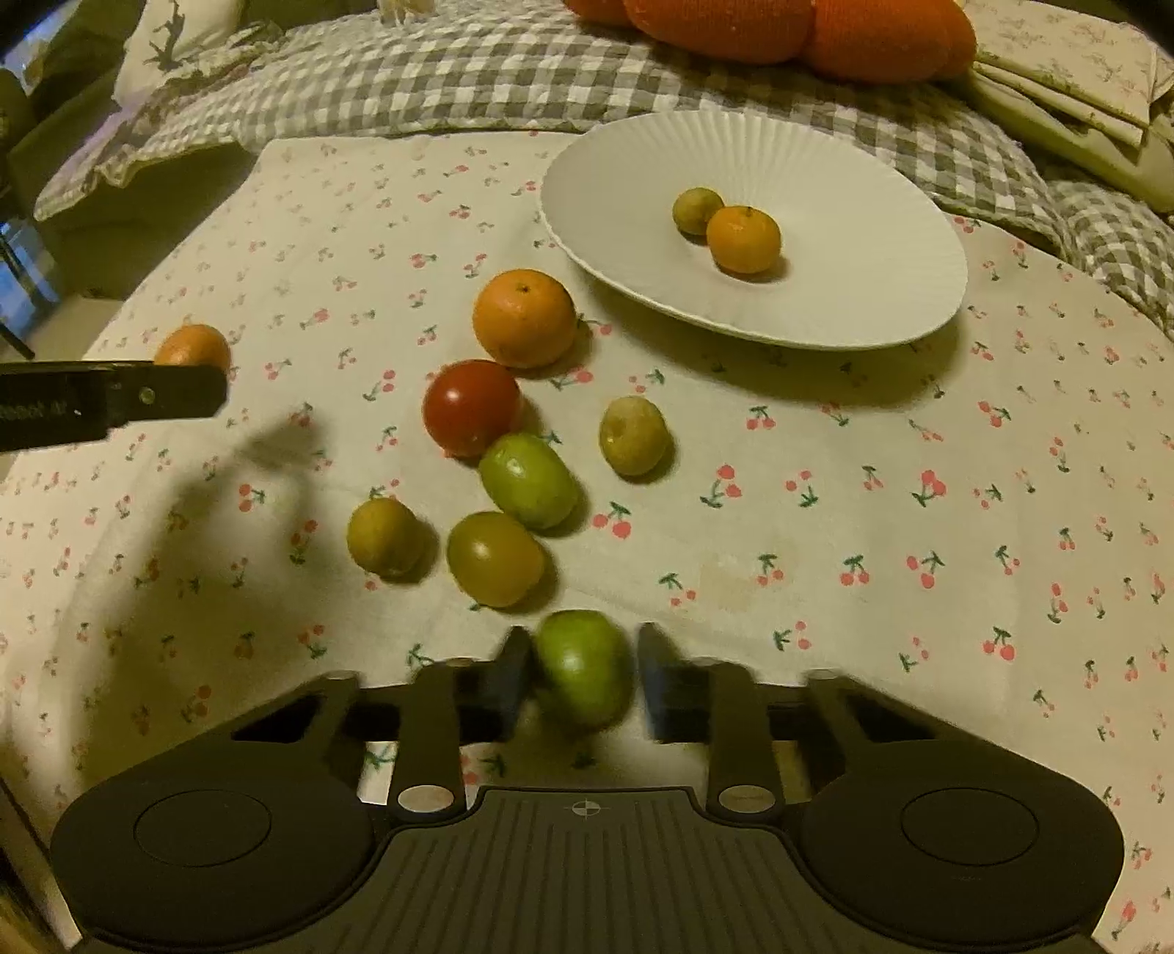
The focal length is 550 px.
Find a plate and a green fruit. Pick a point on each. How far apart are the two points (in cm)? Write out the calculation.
Plate: pixel (874, 263), depth ≈ 23.2 cm
Green fruit: pixel (527, 478), depth ≈ 17.9 cm
Gap in the image plane ≈ 20.2 cm
Depth gap = 23.2 − 17.9 = 5.3 cm
Distance = √(gap in the image plane² + depth gap²) = √(20.2² + 5.3²) = 20.9 cm
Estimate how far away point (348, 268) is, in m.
0.278
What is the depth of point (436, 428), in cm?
19.2
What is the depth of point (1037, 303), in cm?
24.0
